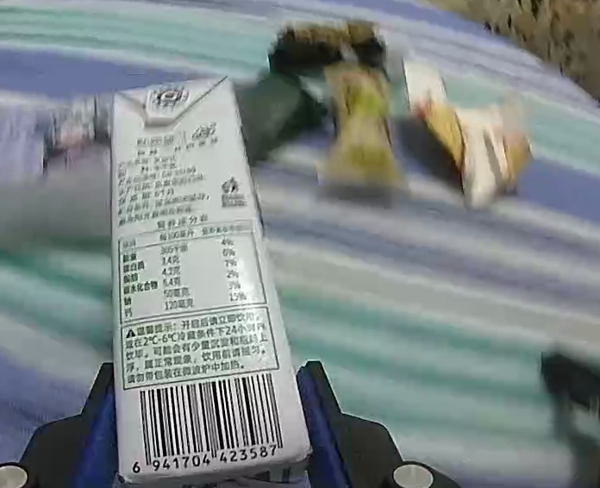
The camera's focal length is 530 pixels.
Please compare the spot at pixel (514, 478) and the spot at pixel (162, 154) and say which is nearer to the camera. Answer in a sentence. Of the spot at pixel (514, 478) and the spot at pixel (162, 154), the one in front from the camera's view is the spot at pixel (162, 154).
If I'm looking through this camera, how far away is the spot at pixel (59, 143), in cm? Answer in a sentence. In camera coordinates, the spot at pixel (59, 143) has a depth of 20.0 cm.
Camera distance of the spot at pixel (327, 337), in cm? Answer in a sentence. The spot at pixel (327, 337) has a depth from the camera of 19.9 cm.
